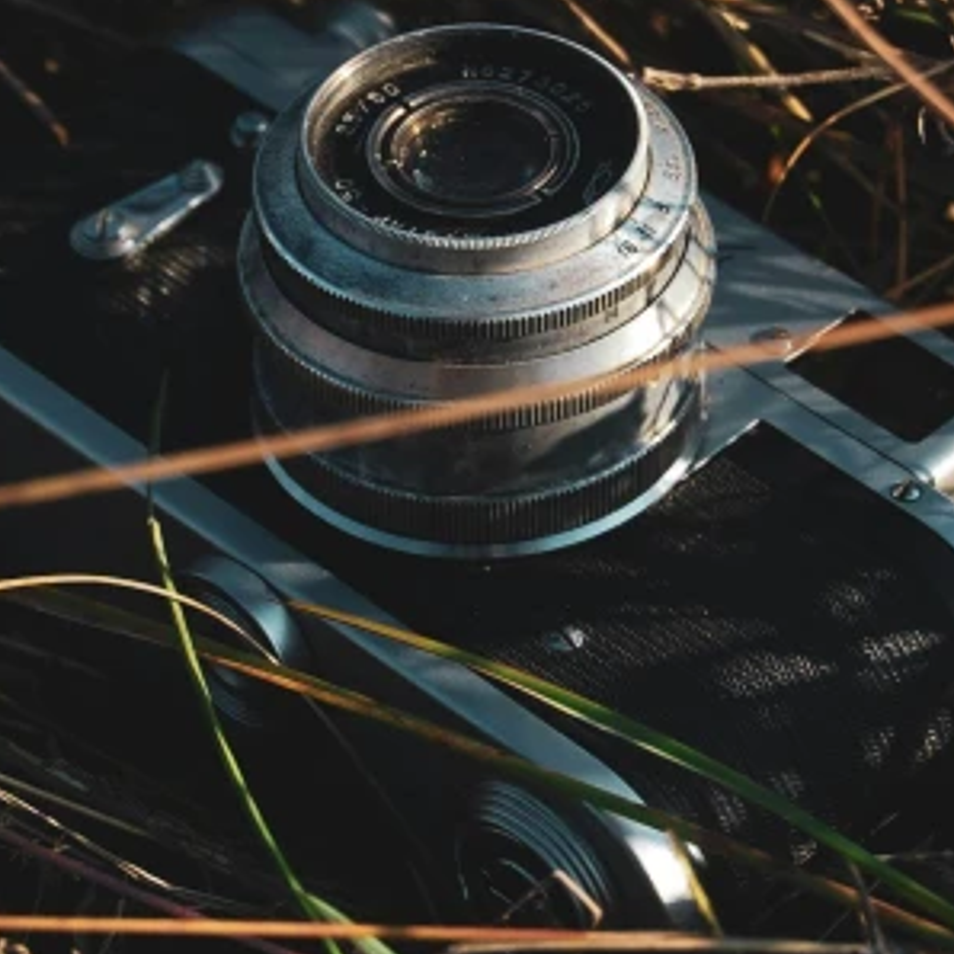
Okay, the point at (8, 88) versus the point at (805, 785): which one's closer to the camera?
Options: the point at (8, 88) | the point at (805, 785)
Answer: the point at (805, 785)
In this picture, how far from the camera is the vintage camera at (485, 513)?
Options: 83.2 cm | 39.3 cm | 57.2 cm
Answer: 39.3 cm
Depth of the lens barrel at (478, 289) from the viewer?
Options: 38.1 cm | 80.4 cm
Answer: 38.1 cm
